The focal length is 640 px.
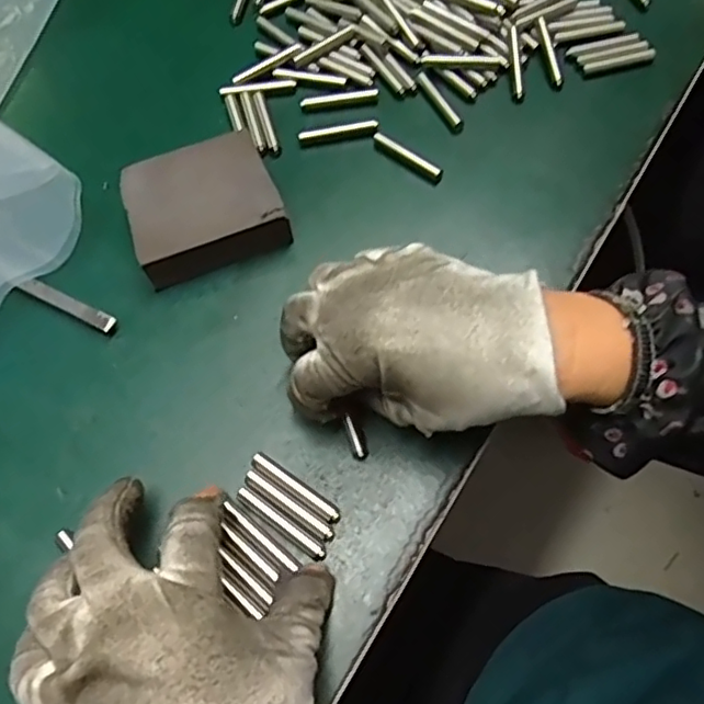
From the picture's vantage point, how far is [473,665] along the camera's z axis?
0.42m

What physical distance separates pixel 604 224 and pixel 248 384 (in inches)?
8.48

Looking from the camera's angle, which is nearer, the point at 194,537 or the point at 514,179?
the point at 194,537

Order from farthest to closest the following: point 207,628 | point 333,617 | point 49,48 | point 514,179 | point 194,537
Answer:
point 49,48, point 514,179, point 333,617, point 194,537, point 207,628

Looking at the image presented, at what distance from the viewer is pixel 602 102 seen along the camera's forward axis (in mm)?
403

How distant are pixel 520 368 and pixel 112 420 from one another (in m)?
0.20

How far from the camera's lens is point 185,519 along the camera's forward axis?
258 mm

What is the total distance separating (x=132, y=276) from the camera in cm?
35.8

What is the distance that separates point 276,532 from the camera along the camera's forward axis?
11.37 inches

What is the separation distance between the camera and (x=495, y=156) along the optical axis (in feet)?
1.27

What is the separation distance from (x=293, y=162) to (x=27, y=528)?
0.24 meters

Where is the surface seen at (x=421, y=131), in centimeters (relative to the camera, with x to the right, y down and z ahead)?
(4.2, -13.4, 39.1)

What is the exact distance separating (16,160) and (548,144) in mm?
295

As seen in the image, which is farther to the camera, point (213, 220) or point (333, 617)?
point (213, 220)

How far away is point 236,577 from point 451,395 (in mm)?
124

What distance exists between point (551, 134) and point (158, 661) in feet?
1.15

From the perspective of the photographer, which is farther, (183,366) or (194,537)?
(183,366)

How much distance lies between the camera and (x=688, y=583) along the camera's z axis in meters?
1.01

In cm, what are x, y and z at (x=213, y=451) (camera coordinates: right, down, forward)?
(-6.7, 4.8, 31.1)

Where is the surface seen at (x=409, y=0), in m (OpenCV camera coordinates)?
(0.038, -0.231, 0.422)

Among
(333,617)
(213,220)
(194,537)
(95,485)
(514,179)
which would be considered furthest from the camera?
(514,179)

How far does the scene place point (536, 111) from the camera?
0.40m

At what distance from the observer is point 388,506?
0.970ft
